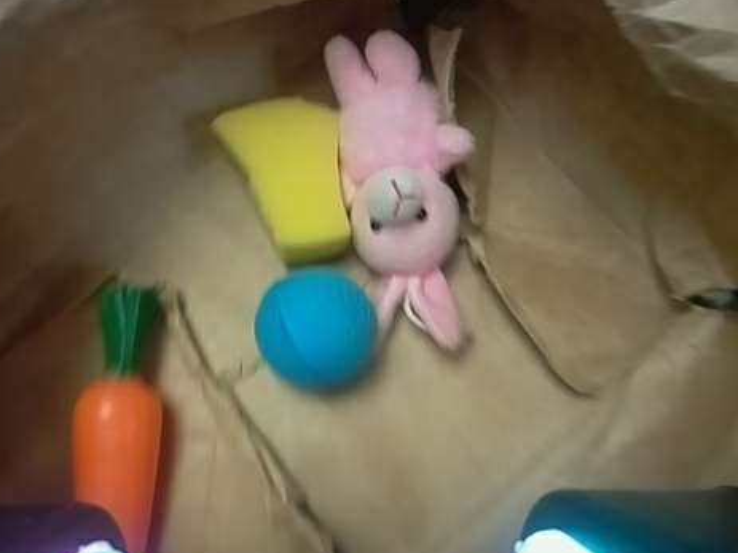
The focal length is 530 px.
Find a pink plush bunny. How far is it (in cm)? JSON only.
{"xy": [402, 203], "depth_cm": 16.3}
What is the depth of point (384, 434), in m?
0.195
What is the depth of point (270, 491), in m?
0.189
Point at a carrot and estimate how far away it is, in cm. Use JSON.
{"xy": [118, 443], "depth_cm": 17.3}
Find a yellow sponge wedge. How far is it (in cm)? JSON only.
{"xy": [286, 174], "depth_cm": 17.9}
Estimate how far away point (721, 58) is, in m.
0.106
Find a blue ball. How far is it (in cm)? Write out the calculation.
Pixel: (319, 330)
Endpoints: (316, 268), (316, 391)
Span in pixels = 391 - 268 = 123 px
Physical span ~ 4.0 cm
Depth = focal length * physical span / span in pixels = 530 * 4.0 / 123 = 17.2 cm
